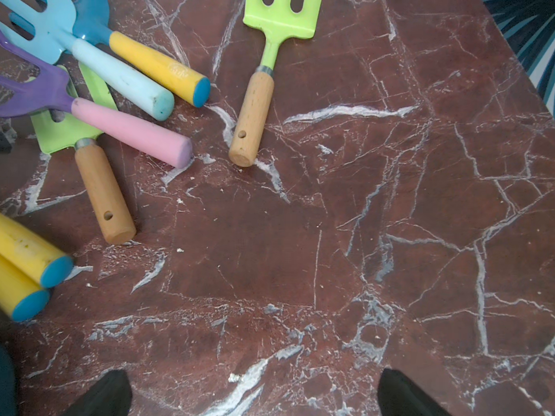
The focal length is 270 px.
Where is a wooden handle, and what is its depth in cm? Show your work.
Pixel: (250, 125)
Endpoints: (239, 165), (265, 72)
Size in the image = √((265 − 239)² + (165 − 72)²) = 97 px
True size ≈ 8.5 cm
Depth = focal length × true size ÷ size in the image = 270 × 8.5 ÷ 97 = 23.7 cm
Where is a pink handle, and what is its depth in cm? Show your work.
Pixel: (169, 146)
Endpoints: (73, 101), (191, 157)
Size in the image = √((191 − 73)² + (157 − 101)²) = 131 px
True size ≈ 11.1 cm
Depth = focal length × true size ÷ size in the image = 270 × 11.1 ÷ 131 = 22.9 cm
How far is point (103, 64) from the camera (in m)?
0.237
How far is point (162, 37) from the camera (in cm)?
27.0
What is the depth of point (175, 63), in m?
0.234
